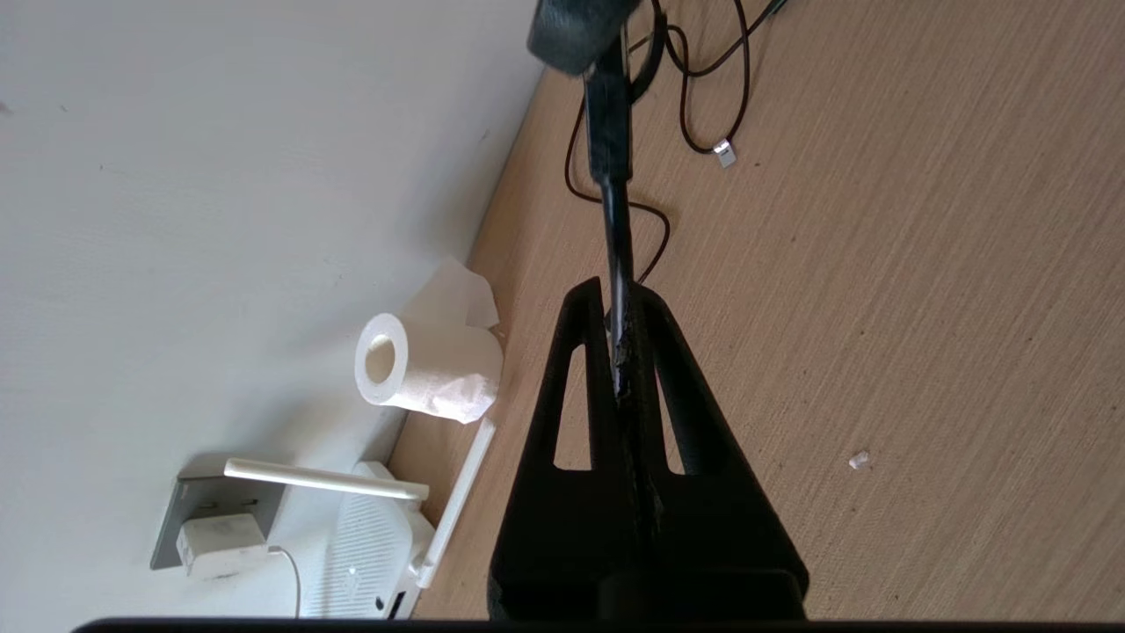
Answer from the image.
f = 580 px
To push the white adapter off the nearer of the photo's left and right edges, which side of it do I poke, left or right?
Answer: right
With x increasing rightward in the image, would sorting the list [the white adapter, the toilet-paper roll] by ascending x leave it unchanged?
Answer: yes
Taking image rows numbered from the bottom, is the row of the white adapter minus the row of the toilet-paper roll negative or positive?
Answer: negative
